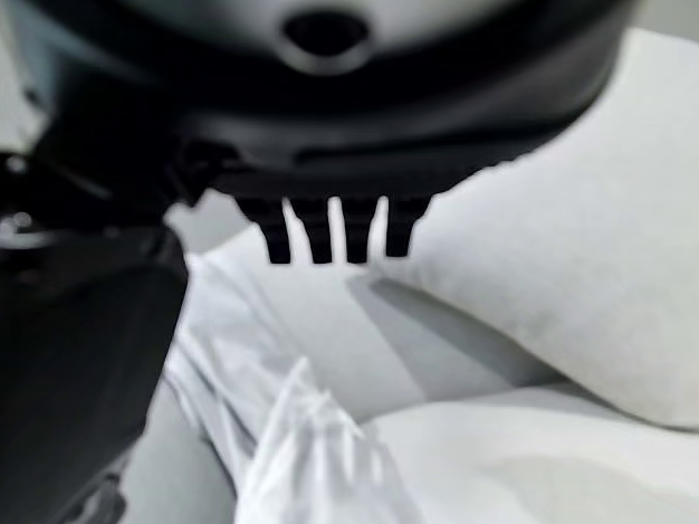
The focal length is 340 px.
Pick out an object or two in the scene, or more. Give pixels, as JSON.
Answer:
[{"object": "garment", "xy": [296, 432]}]

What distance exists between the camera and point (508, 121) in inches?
2.43

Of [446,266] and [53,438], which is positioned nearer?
[53,438]

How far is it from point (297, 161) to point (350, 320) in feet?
1.17

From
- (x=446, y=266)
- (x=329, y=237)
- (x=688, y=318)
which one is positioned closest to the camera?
(x=329, y=237)

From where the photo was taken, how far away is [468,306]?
343 mm

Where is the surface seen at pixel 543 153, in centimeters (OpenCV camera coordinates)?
(14.9, -8.3, 26.4)

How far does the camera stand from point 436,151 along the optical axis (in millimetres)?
65

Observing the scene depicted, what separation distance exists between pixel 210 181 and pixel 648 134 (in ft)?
1.01

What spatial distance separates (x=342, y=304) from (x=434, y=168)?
0.35 m

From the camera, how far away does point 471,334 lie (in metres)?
0.39

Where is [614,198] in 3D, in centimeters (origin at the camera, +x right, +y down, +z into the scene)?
(19.0, -4.5, 24.4)

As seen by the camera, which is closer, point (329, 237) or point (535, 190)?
point (329, 237)

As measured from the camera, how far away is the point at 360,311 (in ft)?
1.35

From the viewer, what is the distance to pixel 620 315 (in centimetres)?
24.3

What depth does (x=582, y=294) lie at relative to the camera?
254 mm

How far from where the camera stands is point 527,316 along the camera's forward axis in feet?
0.96

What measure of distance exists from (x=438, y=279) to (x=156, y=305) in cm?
31.6
